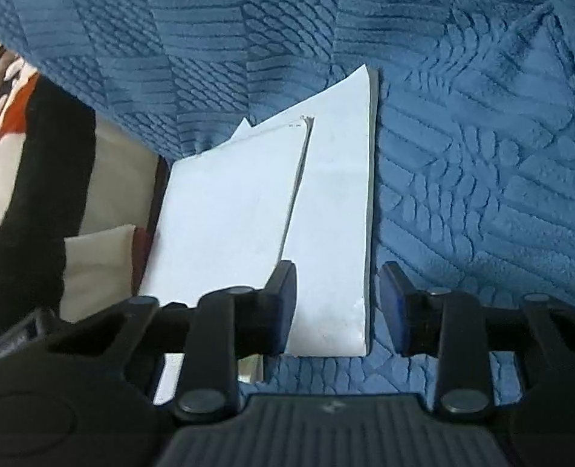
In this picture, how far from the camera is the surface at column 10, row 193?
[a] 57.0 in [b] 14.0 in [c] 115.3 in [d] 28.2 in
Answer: b
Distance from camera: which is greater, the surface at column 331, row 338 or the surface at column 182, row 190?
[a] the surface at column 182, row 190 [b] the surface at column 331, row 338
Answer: a
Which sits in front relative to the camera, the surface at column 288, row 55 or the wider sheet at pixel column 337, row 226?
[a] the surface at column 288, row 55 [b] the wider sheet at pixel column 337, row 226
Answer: b
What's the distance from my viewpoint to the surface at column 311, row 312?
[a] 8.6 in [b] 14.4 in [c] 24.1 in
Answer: a
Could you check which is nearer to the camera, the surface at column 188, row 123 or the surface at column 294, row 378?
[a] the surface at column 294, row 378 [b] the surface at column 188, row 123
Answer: a
